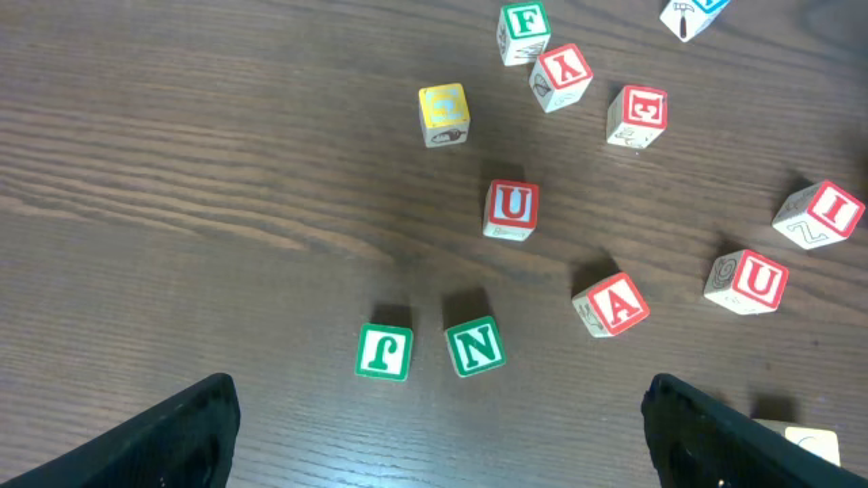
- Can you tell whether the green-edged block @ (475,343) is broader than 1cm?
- Yes
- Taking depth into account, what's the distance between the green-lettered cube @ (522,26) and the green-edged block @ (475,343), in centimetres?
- Roughly 22.3cm
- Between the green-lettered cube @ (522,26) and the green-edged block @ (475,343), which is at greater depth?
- The green-lettered cube
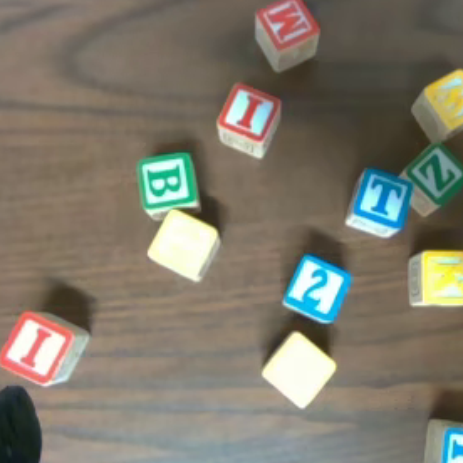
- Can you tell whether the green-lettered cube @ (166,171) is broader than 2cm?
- Yes
